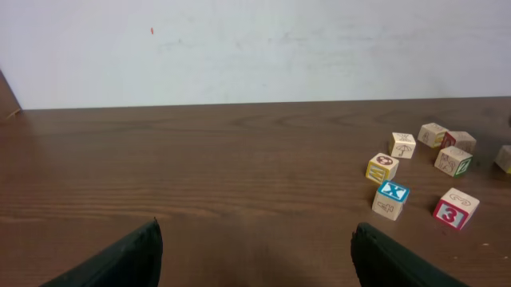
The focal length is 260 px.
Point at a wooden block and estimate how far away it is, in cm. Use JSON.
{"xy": [382, 167], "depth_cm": 34.5}
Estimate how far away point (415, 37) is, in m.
0.534
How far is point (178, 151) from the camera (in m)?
0.446
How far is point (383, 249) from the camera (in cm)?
7.4
